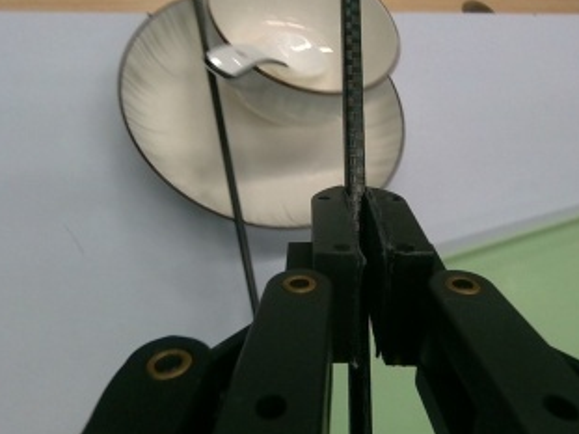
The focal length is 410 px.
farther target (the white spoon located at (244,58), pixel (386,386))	Pixel (386,386).
